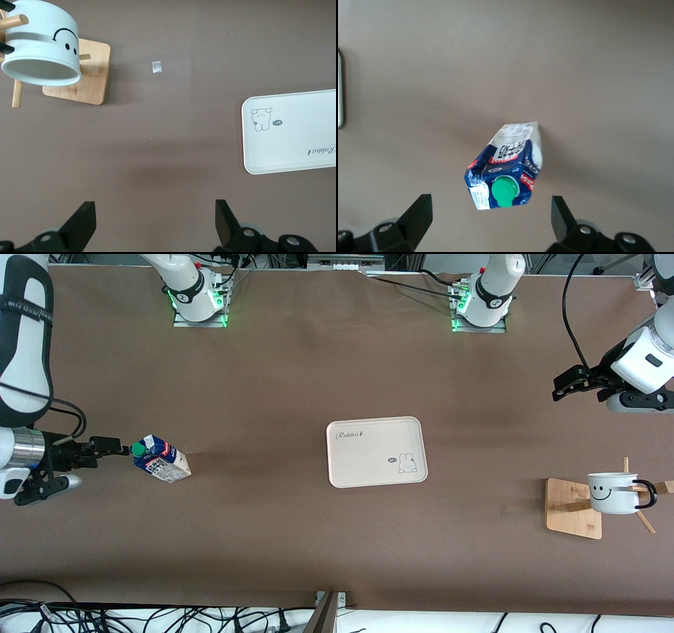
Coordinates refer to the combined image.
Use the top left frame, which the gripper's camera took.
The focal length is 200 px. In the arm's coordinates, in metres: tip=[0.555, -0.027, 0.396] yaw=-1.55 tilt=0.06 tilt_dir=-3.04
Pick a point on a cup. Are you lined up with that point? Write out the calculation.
Cup: pixel (42, 50)
Where the gripper would land: (165, 129)
Gap right in the picture ≈ -0.138 m
Gap up in the picture ≈ 0.146 m
Picture right, in the arm's axes = (cos(yaw), sin(yaw)) = (cos(-1.55), sin(-1.55)) = (0.021, -1.000)
Picture up, in the arm's axes = (-sin(yaw), cos(yaw)) = (1.000, 0.021)
Move = gap right * picture right + gap up * picture up = -0.138 * (0.021, -1.000) + 0.146 * (1.000, 0.021) = (0.143, 0.141) m
Goal = tip + move = (0.555, -0.027) + (0.143, 0.141) = (0.698, 0.114) m
Distance to move = sqrt(0.143^2 + 0.141^2) = 0.201 m
Lined up (within 0.02 m)? 0.201 >= 0.02, so no
